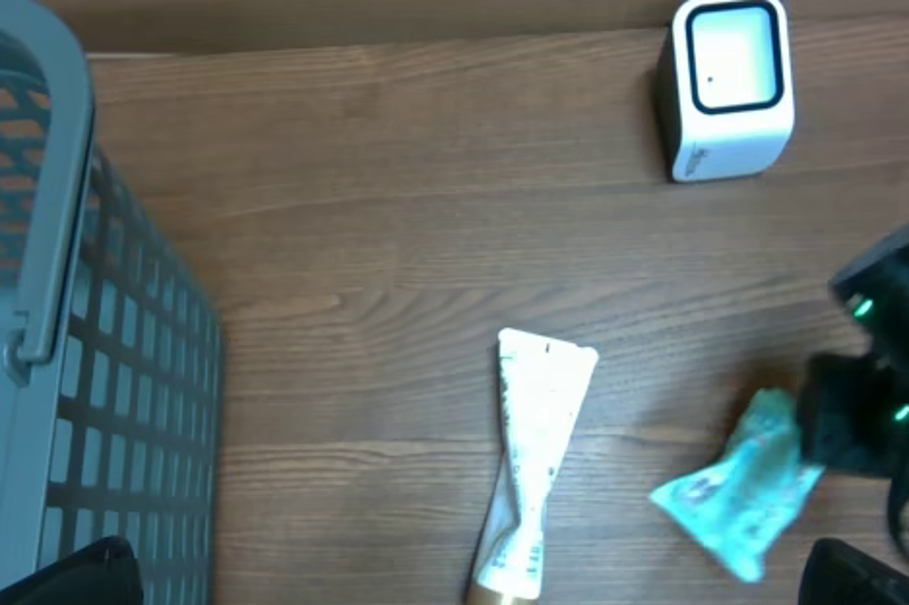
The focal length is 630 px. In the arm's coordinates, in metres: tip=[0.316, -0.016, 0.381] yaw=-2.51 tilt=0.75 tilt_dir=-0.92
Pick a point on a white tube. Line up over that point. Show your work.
White tube: at (547, 365)
Where the gripper would land: (465, 548)
Offset right in the image ≈ 0.061 m
Offset up in the image ≈ 0.131 m
Image right, in the arm's axes = (cos(yaw), sin(yaw)) = (cos(-2.51), sin(-2.51)) = (-0.807, -0.590)
Image up, in the arm's axes = (-sin(yaw), cos(yaw)) = (0.590, -0.807)
Move = offset right × image right + offset up × image up = 0.061 × (-0.807, -0.590) + 0.131 × (0.590, -0.807) = (0.028, -0.142) m
Target = tip + move = (0.316, -0.016) + (0.028, -0.142) = (0.344, -0.158) m
Distance to move = √(0.028² + (-0.142)²) = 0.145 m
Lined up before moving (within 0.02 m)? 0.145 ≥ 0.02, so no
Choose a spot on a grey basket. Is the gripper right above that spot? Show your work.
Grey basket: at (31, 338)
Where the gripper would land: (465, 548)
Offset right in the image ≈ -0.157 m
Offset up in the image ≈ 0.075 m
Image right, in the arm's axes = (cos(yaw), sin(yaw)) = (cos(-2.51), sin(-2.51)) = (-0.807, -0.590)
Image up, in the arm's axes = (-sin(yaw), cos(yaw)) = (0.590, -0.807)
Move = offset right × image right + offset up × image up = -0.157 × (-0.807, -0.590) + 0.075 × (0.590, -0.807) = (0.171, 0.032) m
Target = tip + move = (0.316, -0.016) + (0.171, 0.032) = (0.487, 0.016) m
Distance to move = √(0.171² + 0.032²) = 0.174 m
Lined up (within 0.02 m)? 0.174 ≥ 0.02, so no
